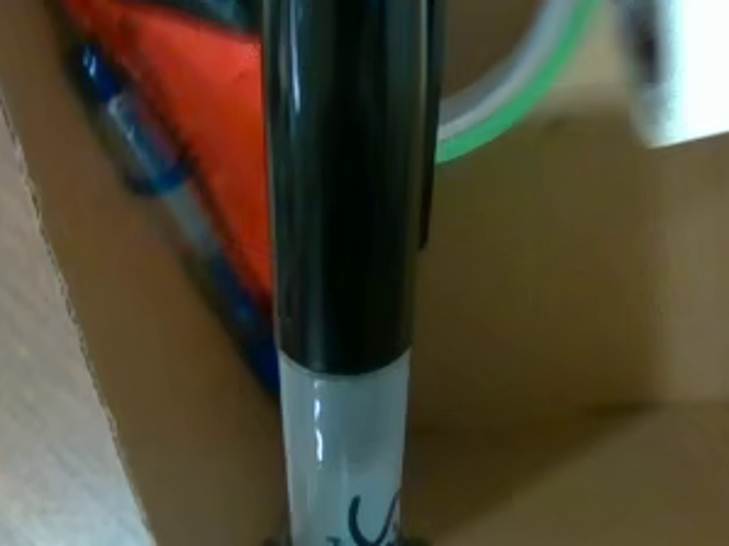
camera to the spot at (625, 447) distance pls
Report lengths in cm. About 22.1 centimetres.
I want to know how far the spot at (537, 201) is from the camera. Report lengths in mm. About 220 millimetres.
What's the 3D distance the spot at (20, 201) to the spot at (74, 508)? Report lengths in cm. About 11.4 centimetres.
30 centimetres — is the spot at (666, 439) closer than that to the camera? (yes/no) Yes.
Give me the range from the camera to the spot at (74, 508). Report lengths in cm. About 28.2 centimetres.
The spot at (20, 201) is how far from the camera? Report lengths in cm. About 24.3 centimetres.
